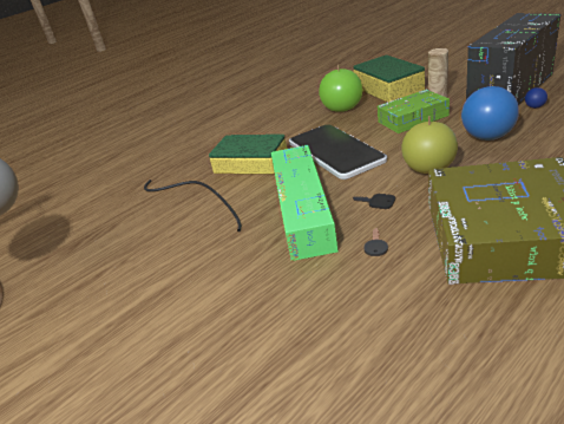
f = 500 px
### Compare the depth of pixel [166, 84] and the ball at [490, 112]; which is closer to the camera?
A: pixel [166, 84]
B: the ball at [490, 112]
B

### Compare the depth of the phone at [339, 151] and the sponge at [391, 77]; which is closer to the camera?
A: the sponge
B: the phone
B

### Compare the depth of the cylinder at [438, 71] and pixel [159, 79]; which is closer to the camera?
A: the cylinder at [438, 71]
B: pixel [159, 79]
A

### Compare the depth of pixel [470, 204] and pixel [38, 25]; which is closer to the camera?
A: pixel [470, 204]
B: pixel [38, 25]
A

